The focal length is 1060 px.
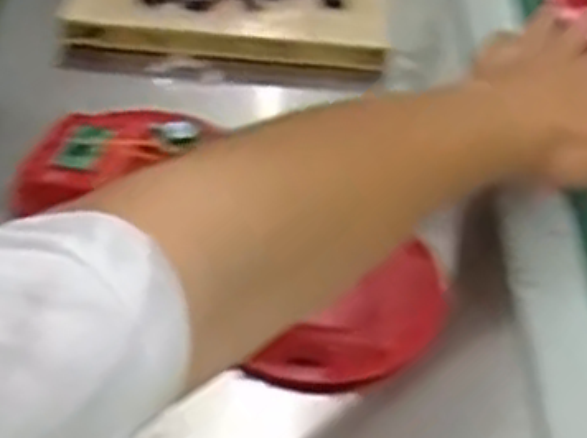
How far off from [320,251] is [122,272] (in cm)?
9.6

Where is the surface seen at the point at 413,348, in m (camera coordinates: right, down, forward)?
(0.056, 0.061, 0.495)

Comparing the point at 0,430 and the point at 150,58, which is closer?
the point at 0,430

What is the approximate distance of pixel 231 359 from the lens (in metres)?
0.324

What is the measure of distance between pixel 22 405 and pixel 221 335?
0.258 ft

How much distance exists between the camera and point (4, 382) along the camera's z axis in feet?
0.795

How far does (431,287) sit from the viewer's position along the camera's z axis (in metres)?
0.512

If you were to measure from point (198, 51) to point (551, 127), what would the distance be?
0.244 meters

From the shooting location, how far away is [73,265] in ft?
0.892

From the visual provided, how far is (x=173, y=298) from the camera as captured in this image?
0.285 meters

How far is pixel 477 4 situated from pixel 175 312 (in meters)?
0.491

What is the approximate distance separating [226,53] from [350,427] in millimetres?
254

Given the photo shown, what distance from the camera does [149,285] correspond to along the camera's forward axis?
27.8 cm

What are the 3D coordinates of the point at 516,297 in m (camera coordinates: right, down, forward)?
(0.110, 0.038, 0.517)

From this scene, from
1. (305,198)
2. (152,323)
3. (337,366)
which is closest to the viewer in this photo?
(152,323)

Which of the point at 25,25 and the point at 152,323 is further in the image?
the point at 25,25

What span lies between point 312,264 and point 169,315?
8.4 cm

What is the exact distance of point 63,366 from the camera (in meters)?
0.254

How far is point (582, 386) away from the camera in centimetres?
47.3

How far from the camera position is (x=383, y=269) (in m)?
0.505

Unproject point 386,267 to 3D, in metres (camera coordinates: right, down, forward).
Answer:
(0.045, 0.023, 0.507)

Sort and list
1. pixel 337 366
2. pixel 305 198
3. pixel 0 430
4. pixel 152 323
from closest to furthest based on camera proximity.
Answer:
pixel 0 430 < pixel 152 323 < pixel 305 198 < pixel 337 366

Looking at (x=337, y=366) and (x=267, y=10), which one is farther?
(x=267, y=10)
